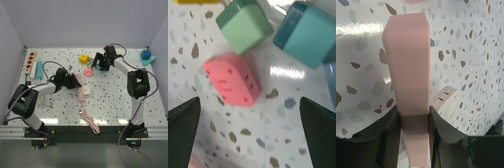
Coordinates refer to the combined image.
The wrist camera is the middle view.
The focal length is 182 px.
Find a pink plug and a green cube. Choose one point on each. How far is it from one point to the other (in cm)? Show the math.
Pink plug: at (231, 79), depth ≈ 19.7 cm
Green cube: at (243, 24), depth ≈ 16.6 cm
Offset across the image ≈ 5.2 cm
Depth offset = 19.7 - 16.6 = 3.1 cm
Total distance = √(offset across the image² + depth offset²) = √(5.2² + 3.1²) = 6.1 cm
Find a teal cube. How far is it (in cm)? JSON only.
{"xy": [309, 31], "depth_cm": 13.8}
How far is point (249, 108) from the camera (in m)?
0.237
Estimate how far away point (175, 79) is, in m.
0.306
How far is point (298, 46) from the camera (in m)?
0.147
